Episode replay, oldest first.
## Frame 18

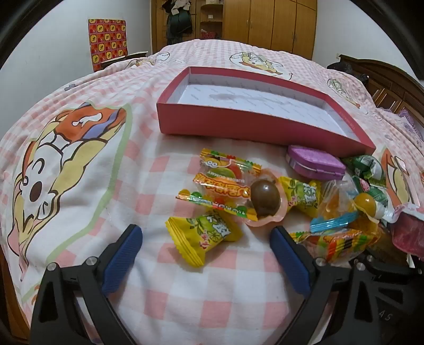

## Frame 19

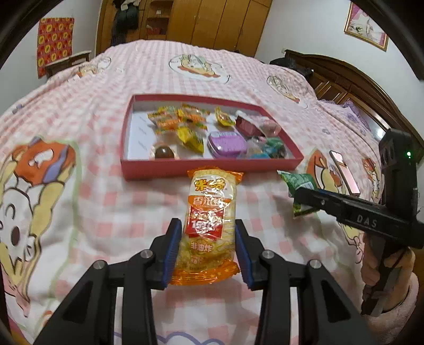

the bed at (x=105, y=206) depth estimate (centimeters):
14.8
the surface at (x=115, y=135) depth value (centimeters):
20.4
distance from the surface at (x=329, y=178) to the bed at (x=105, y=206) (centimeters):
37.4
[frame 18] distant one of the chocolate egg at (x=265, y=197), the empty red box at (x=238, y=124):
empty red box
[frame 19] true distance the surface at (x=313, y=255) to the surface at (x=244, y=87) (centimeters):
55.5
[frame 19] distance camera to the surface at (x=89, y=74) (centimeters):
38.8
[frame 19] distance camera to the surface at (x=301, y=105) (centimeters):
73.5
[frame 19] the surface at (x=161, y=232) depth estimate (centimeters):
15.2
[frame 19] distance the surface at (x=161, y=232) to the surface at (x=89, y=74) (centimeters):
64.0
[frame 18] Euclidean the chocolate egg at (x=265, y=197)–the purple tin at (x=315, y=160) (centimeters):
5.5
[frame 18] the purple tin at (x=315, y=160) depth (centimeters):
10.9
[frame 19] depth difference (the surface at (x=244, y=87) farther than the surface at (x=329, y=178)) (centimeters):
24.9
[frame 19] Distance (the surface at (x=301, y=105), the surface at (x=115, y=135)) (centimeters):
93.8
